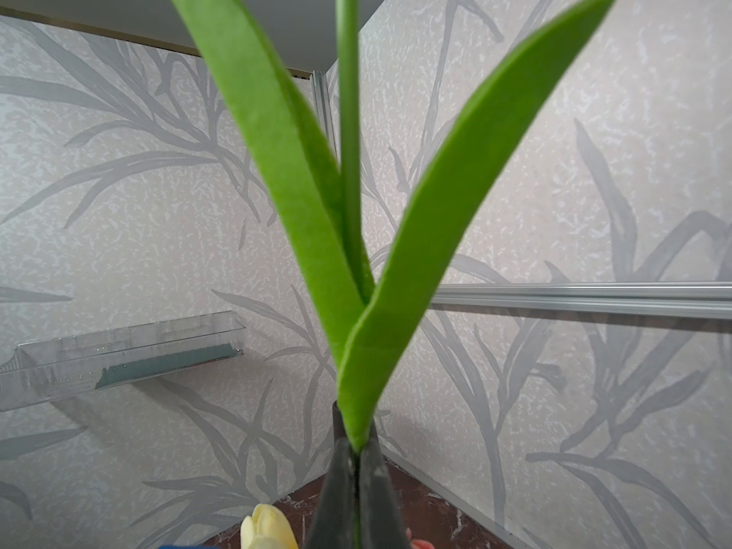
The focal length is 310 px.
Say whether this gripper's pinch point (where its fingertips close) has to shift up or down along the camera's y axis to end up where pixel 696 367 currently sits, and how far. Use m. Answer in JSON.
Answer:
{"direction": "down", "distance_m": 0.041}

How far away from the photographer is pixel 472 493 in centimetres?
61.0

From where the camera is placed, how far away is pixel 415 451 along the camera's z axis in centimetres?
73.6

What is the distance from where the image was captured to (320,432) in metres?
0.815

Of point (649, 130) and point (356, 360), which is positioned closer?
point (356, 360)

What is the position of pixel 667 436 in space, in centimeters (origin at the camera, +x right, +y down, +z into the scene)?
(34.8, 17.5, 37.1)

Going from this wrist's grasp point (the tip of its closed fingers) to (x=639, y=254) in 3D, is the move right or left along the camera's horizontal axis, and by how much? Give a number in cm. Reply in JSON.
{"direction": "right", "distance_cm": 32.0}

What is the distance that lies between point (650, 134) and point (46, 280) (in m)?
0.908

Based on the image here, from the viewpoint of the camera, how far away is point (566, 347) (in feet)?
1.464

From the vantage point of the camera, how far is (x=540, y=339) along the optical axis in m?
0.472

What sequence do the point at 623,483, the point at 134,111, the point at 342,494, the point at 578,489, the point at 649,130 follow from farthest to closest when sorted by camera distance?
1. the point at 134,111
2. the point at 578,489
3. the point at 623,483
4. the point at 649,130
5. the point at 342,494

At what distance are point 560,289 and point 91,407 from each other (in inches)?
31.78

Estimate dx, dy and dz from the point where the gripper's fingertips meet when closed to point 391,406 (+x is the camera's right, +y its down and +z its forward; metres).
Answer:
(0.069, 0.263, 0.695)

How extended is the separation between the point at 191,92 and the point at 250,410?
687 mm

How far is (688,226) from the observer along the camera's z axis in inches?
13.24

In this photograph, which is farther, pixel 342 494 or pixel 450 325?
pixel 450 325

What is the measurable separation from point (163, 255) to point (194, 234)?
7.4cm

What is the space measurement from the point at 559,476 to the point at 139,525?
0.771 metres

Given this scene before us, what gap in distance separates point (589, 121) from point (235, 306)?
2.303 ft

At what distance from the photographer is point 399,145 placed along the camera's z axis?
0.649 metres

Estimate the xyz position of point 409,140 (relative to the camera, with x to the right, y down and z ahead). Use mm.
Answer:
(85, -251, 624)

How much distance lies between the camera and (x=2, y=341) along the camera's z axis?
0.492 m

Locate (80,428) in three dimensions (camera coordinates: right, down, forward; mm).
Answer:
(-529, 267, 545)

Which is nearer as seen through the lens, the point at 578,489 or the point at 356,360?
the point at 356,360

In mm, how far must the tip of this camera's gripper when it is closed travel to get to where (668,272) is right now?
427

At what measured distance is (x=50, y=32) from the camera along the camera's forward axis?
53.6cm

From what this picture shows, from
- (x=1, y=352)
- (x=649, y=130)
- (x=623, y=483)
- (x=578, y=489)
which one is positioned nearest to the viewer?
(x=649, y=130)
